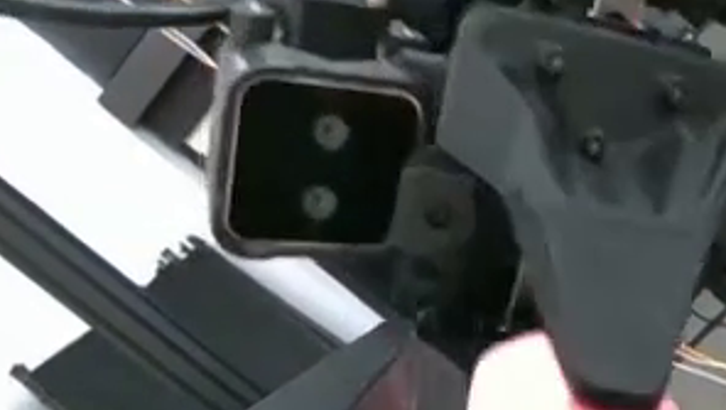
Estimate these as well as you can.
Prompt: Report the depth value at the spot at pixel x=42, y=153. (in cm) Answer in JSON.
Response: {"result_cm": 342.5}

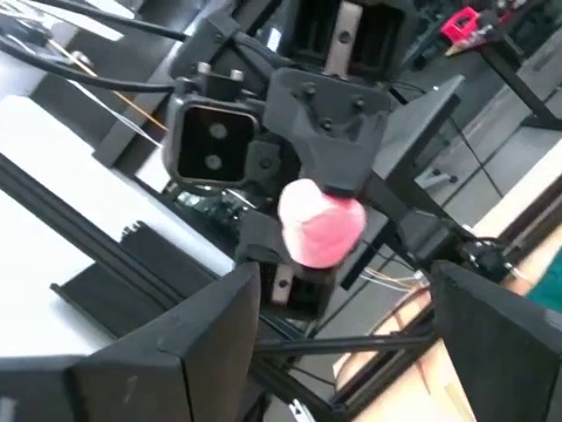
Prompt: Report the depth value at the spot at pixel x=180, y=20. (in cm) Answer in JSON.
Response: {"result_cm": 326.8}

